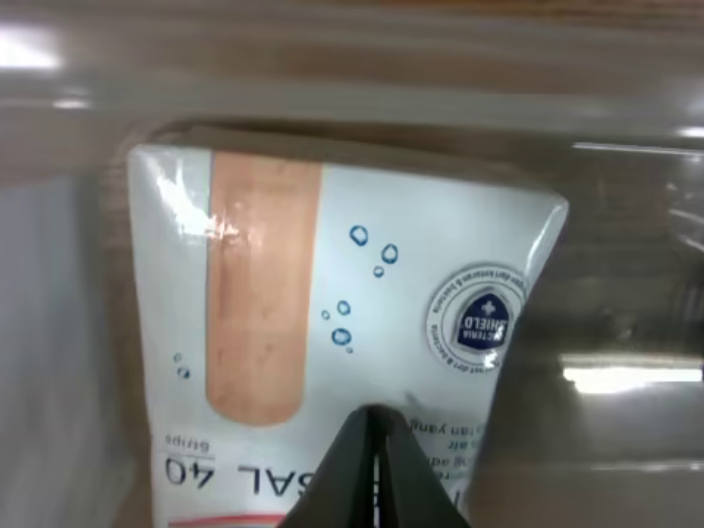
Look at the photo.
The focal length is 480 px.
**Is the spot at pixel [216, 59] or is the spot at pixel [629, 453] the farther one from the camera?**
the spot at pixel [629, 453]

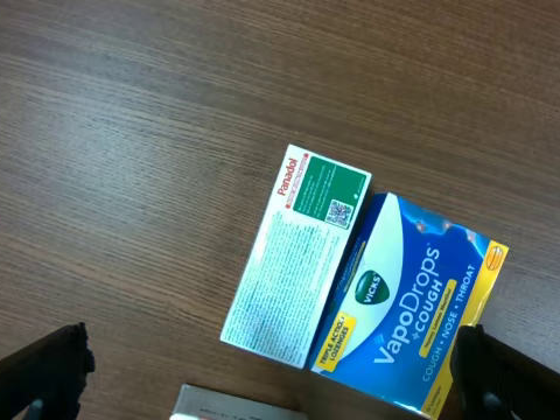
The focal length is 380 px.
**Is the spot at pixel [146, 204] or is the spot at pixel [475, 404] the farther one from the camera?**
the spot at pixel [146, 204]

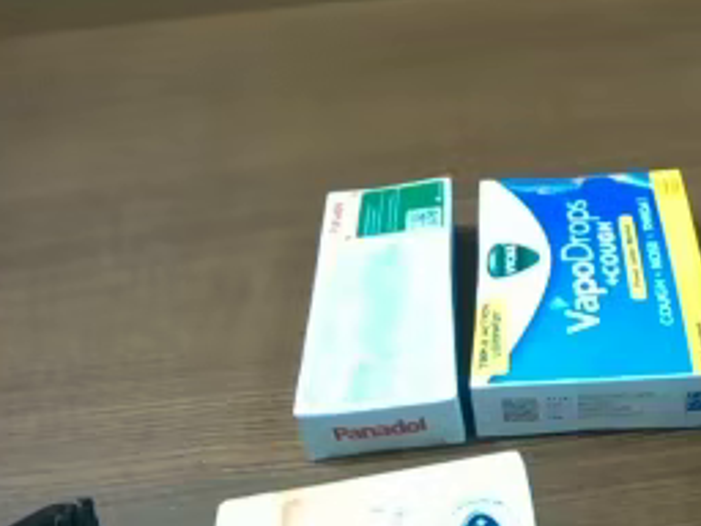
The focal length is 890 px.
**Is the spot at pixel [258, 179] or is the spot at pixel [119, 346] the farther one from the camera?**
the spot at pixel [258, 179]

